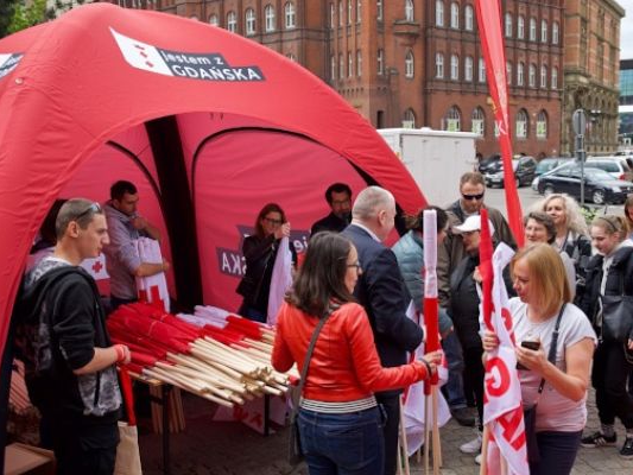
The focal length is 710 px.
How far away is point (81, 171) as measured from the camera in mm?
7010

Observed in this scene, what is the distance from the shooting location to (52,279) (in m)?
3.18

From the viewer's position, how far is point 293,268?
6091mm

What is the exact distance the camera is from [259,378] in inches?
161

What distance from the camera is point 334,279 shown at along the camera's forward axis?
2.89 metres

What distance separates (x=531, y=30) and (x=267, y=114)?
206ft

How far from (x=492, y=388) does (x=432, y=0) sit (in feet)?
178

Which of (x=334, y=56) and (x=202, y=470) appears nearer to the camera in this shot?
(x=202, y=470)

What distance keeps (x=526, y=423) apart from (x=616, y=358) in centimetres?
191

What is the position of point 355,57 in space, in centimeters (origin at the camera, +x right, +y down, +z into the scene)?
(283, -1299, 5099)

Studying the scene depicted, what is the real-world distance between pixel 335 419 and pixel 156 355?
1.83 m

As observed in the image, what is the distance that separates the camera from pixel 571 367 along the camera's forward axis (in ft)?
9.99

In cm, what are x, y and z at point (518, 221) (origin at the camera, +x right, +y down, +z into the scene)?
(91, -7, 320)

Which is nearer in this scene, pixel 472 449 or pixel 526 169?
pixel 472 449

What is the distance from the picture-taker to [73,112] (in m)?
4.02

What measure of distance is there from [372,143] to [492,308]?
2.40m

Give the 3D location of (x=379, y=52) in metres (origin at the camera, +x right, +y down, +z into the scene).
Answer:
(4.54, -13.31, 50.89)

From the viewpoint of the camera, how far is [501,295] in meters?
3.01

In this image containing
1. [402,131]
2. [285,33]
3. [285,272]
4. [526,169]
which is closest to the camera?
[285,272]

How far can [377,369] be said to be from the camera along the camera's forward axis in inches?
113

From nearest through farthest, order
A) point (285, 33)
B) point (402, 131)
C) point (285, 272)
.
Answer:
point (285, 272)
point (402, 131)
point (285, 33)

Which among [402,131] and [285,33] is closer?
[402,131]

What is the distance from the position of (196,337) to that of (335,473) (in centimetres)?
184
